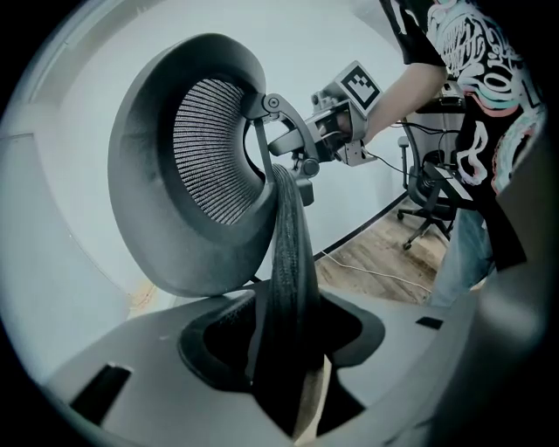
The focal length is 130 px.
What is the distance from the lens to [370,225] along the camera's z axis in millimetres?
1116

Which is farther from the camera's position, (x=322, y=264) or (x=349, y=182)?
(x=322, y=264)

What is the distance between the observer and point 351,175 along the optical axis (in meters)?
0.875

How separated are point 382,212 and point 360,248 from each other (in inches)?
18.18

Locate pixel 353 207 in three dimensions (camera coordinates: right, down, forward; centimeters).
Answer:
(60.1, -12.7, 98.7)

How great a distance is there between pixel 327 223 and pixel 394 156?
931 mm

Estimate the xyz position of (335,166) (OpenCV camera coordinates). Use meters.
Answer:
(0.386, -0.389, 0.822)

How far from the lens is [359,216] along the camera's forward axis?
1046 millimetres

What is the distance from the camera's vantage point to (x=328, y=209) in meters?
0.934

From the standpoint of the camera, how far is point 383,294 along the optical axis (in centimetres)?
67.0

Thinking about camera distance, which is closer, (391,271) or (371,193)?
(391,271)

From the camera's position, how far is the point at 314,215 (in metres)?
0.920

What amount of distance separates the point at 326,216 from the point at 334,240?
0.881 feet

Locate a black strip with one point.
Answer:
[288,263]

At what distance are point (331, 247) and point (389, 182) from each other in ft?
2.786

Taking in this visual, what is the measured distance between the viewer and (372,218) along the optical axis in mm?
1093

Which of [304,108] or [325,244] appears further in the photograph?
[325,244]

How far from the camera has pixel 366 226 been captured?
1.109m
